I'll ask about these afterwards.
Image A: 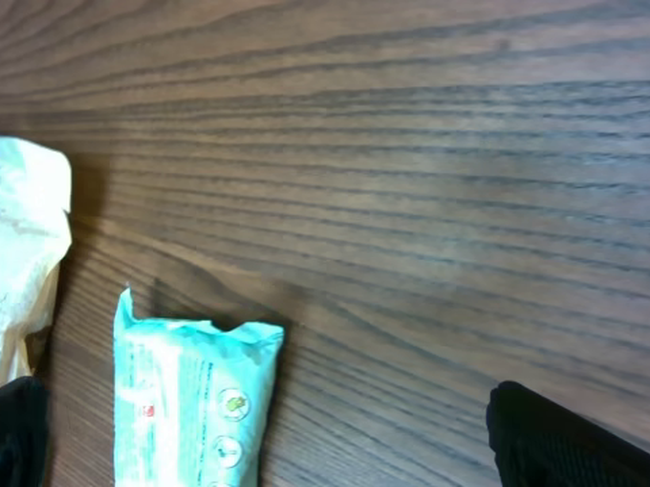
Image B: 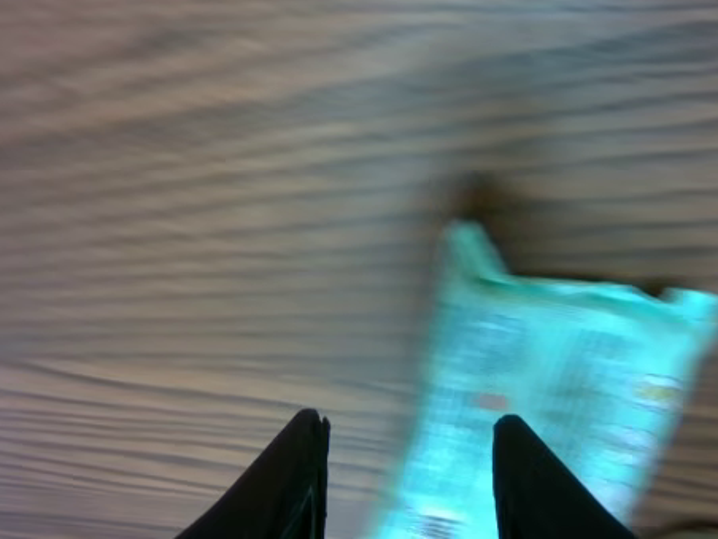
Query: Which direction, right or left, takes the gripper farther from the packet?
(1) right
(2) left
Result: (2) left
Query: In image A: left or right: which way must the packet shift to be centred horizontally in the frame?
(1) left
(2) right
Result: (2) right
